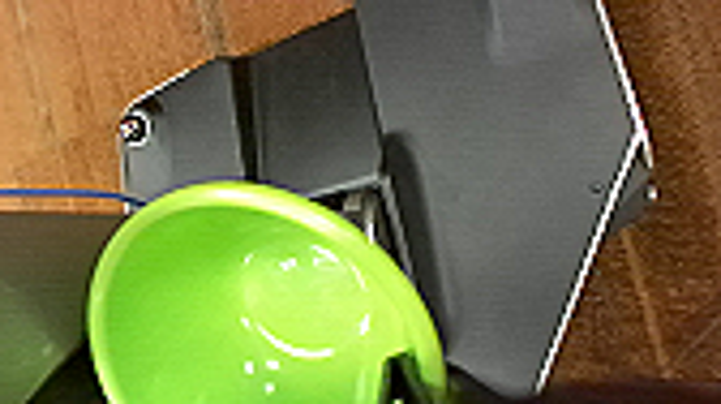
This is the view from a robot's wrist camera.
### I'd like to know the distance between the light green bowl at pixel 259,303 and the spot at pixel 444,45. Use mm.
347 millimeters.

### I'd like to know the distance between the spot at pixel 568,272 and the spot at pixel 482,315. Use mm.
85 millimeters.

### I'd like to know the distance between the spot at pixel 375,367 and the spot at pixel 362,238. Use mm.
58 millimeters.

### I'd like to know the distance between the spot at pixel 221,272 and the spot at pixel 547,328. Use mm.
308 millimeters.

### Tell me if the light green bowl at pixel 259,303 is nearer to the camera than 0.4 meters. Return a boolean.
True

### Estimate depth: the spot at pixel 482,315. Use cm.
36.6 centimeters.

